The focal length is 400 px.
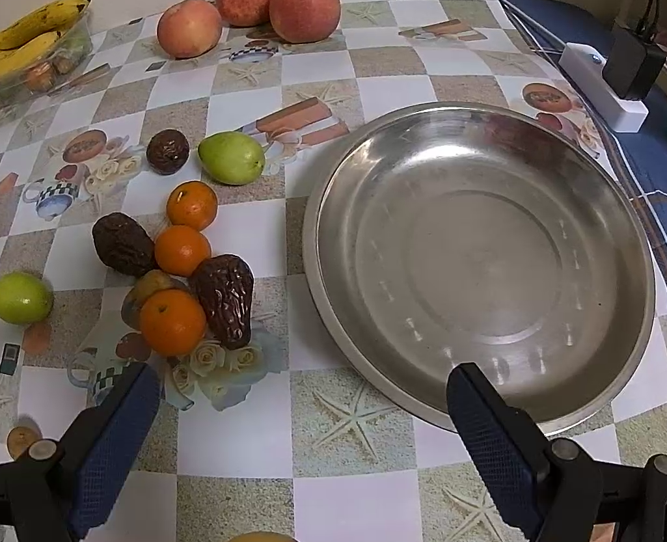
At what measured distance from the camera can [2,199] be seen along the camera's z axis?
11.83 inches

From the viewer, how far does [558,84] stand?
1.054 ft

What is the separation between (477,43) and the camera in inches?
14.67

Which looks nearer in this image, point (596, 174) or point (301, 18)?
point (596, 174)

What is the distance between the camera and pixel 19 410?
207 millimetres

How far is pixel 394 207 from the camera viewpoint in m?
0.271

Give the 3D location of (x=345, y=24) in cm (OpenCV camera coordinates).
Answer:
(2.0, -28.5, 40.1)

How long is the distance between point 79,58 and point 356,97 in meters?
0.396

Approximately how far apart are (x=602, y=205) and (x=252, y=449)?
288 millimetres

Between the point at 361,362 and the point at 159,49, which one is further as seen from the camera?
the point at 159,49

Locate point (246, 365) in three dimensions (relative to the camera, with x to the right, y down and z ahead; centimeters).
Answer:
(-5.0, 5.6, 22.6)

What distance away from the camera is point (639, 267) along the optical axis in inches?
8.38

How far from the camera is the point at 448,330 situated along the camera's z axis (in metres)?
0.232

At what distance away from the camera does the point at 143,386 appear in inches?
3.75

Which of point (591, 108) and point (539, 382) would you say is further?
point (591, 108)

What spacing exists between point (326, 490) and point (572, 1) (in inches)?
28.46

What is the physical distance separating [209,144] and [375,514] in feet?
0.859
